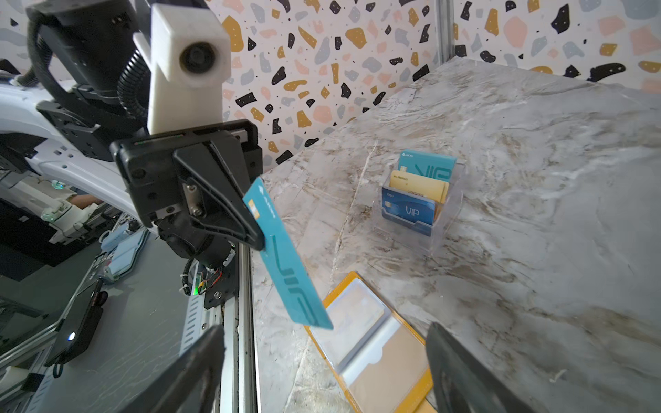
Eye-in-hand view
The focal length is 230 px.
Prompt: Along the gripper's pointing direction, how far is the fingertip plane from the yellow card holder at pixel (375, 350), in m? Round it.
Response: 0.11 metres.

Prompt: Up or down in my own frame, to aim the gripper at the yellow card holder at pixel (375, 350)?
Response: Down.

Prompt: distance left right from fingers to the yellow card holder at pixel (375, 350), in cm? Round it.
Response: Right: 6 centimetres.

